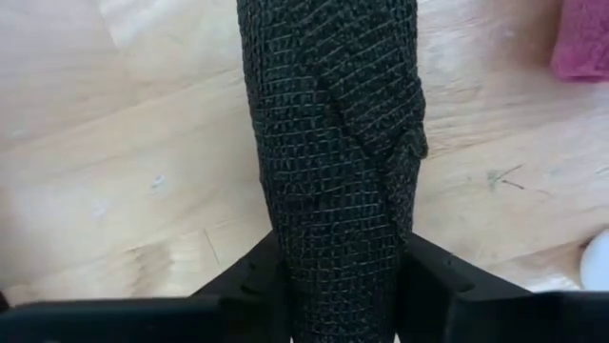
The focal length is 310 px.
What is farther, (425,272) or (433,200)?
(433,200)

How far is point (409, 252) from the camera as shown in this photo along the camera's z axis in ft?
0.254

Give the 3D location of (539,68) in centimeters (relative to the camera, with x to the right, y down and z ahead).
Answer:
(7.6, -3.5, 10.0)

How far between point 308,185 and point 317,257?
0.058ft

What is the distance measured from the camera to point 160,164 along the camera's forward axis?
114mm

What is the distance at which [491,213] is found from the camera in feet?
0.378

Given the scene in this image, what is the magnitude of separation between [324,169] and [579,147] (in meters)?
0.100

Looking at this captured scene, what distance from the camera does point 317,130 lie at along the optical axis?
66 millimetres

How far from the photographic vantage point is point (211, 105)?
0.352 ft

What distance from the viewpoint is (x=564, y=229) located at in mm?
116

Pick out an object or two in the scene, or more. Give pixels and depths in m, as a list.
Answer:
- black roll (332, 163): 0.067 m

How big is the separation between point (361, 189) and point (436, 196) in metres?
0.058

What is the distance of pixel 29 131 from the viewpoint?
11.3cm

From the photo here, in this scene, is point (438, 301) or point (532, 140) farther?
point (532, 140)

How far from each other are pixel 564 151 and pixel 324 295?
100 millimetres

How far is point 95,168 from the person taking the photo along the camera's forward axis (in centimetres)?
11.6

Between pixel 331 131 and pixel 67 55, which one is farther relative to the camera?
pixel 67 55

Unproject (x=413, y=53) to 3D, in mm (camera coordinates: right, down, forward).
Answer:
(23, -26, 66)
